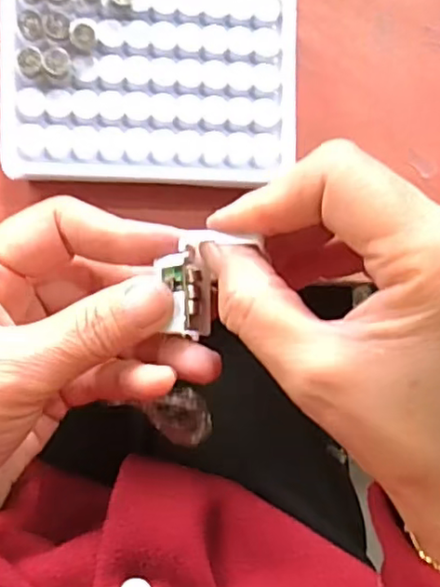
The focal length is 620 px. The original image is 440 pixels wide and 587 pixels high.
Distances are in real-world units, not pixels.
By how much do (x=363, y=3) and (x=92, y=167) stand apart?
160 millimetres

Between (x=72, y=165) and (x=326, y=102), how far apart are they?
12.9 centimetres

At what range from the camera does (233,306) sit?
0.18 meters

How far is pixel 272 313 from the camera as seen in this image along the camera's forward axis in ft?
0.59

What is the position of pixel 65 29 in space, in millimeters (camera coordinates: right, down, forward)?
(-67, -112, 280)

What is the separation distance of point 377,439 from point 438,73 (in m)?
0.23

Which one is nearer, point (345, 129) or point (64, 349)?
point (64, 349)

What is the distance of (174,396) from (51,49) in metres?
0.16

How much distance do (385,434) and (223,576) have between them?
0.715ft

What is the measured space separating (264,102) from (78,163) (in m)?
0.09

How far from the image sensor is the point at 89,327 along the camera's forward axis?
191 millimetres

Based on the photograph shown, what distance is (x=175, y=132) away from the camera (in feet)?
0.95

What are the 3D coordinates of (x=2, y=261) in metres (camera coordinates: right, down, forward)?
(-0.070, -0.010, 0.198)

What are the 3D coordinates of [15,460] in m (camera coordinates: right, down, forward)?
(-0.074, 0.060, 0.215)

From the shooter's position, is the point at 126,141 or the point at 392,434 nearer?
the point at 392,434

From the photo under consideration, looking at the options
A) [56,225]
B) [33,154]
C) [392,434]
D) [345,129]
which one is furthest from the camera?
[345,129]

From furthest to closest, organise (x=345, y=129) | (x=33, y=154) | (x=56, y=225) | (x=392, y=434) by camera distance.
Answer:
(x=345, y=129) → (x=33, y=154) → (x=56, y=225) → (x=392, y=434)

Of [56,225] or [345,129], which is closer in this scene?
[56,225]

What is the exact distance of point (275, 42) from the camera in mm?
301

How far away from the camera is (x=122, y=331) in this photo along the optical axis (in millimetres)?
195

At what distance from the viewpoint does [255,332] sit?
0.597 feet

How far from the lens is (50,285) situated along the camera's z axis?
22.1 cm

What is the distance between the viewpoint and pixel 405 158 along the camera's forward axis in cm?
32.5
